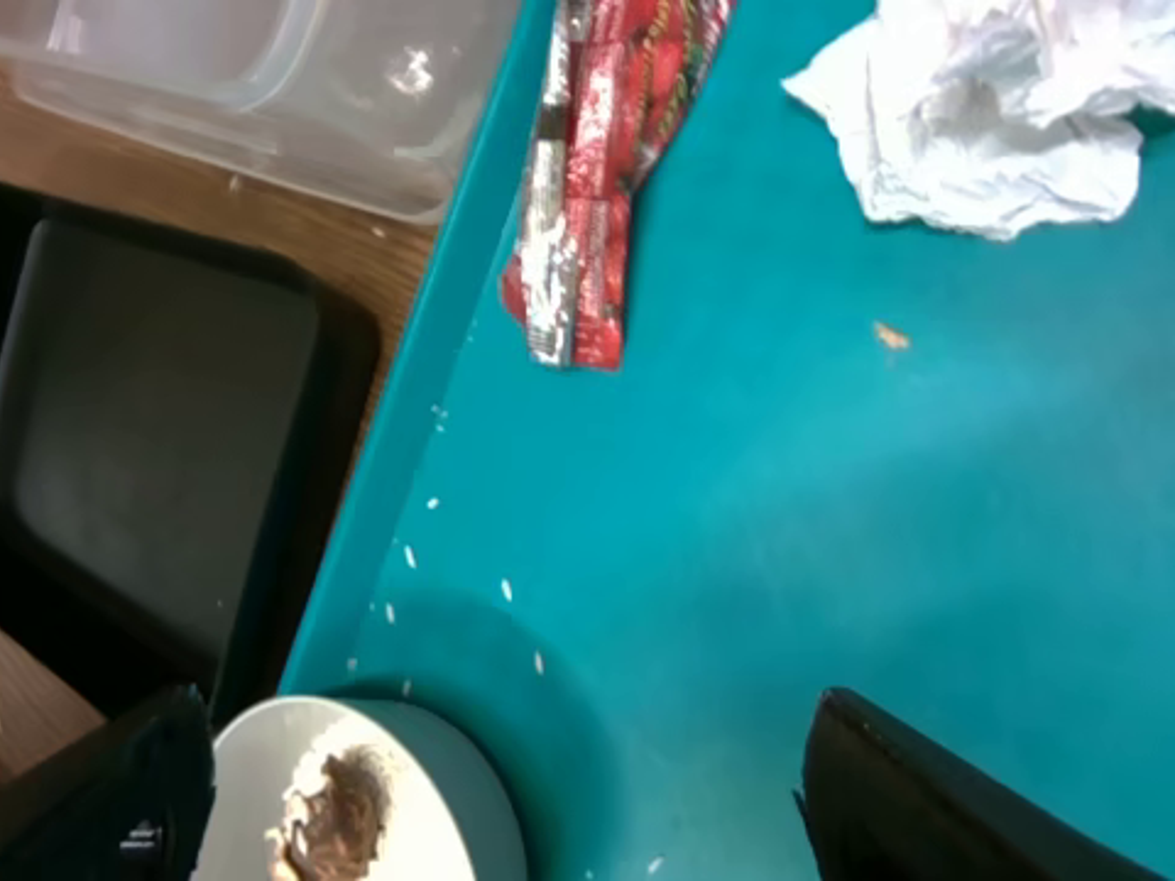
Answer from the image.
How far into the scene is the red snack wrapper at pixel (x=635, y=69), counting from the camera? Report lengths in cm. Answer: 22.5cm
